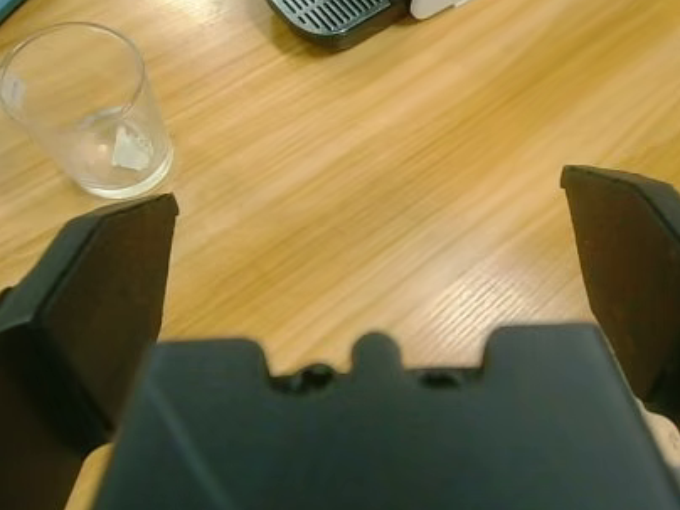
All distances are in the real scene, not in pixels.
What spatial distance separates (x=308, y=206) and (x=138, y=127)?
0.380 ft

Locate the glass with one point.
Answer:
[85,111]

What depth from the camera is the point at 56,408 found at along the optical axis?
83 millimetres

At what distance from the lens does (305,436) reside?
0.162 feet

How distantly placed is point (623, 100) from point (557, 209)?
125 millimetres

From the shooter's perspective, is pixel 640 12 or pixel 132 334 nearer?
pixel 132 334

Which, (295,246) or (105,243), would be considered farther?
(295,246)

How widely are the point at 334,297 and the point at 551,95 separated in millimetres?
242

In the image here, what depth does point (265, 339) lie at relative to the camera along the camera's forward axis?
0.312 meters

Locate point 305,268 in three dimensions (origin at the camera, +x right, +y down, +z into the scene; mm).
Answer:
(-22, 9, 327)

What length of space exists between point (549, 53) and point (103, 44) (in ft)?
1.102

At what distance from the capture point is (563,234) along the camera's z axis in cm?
35.1

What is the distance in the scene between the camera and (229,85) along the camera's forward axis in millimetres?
367

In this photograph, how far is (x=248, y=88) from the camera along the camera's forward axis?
36.8 cm

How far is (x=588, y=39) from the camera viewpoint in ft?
1.354

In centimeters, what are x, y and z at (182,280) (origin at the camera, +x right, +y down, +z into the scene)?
(-9.8, 1.6, 31.9)

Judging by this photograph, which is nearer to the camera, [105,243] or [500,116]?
[105,243]

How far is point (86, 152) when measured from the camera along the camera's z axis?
277mm
